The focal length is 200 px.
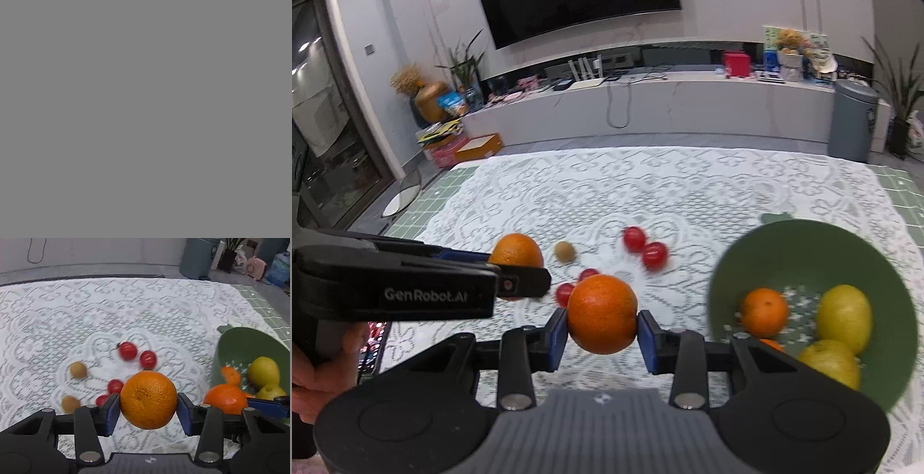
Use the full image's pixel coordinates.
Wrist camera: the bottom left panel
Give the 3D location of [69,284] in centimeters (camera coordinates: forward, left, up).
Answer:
(48.6, 20.2, 18.8)

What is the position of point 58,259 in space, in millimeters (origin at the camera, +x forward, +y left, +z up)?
(1327, 673, 733)

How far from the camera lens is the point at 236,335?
0.342 metres

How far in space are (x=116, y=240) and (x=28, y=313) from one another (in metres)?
1.248

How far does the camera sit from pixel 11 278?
1.204 metres

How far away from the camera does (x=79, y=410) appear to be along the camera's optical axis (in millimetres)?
102

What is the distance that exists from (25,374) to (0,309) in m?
0.226

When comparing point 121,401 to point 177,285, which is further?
point 177,285

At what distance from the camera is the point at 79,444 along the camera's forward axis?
7.0 centimetres

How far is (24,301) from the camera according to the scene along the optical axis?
1.370 feet

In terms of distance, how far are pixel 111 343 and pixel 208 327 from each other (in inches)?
9.13

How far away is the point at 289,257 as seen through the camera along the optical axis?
5.656ft

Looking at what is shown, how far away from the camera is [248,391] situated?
1.144 feet

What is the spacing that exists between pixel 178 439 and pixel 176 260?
5.453 ft

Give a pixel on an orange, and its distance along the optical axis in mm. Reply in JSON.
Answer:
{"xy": [148, 400], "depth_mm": 135}

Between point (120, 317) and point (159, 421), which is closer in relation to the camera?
point (159, 421)

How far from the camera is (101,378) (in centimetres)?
32.1

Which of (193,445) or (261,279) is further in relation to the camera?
(261,279)
